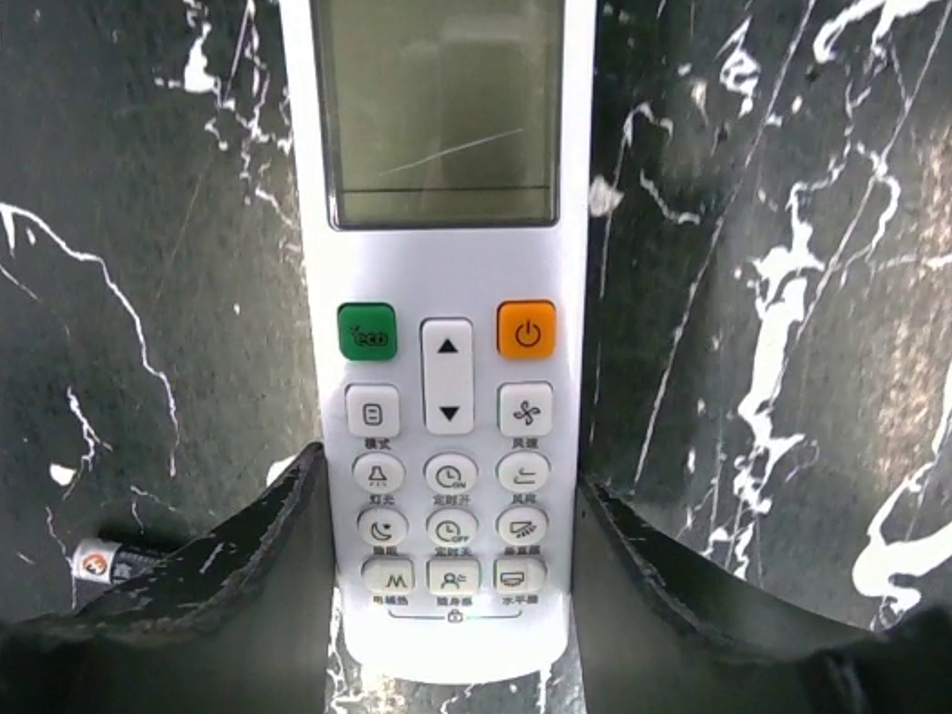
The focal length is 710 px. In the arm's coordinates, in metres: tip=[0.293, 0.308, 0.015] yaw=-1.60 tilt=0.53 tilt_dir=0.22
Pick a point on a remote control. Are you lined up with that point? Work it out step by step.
Remote control: at (439, 75)
Going straight down, the gripper lands at: (464, 493)
Error right in the image ≈ 0.001 m
Error up in the image ≈ 0.079 m
Image right, in the arm's axes = (cos(yaw), sin(yaw)) = (cos(-1.60), sin(-1.60)) = (-0.029, -1.000)
Image up, in the arm's axes = (-sin(yaw), cos(yaw)) = (1.000, -0.029)
Move = error right · image right + error up · image up = 0.001 · (-0.029, -1.000) + 0.079 · (1.000, -0.029) = (0.079, -0.003) m
New position = tip + move = (0.293, 0.308) + (0.079, -0.003) = (0.372, 0.305) m
Length of the move = √(0.079² + (-0.003)²) = 0.079 m
Lined up (within 0.02 m)? 0.079 ≥ 0.02, so no
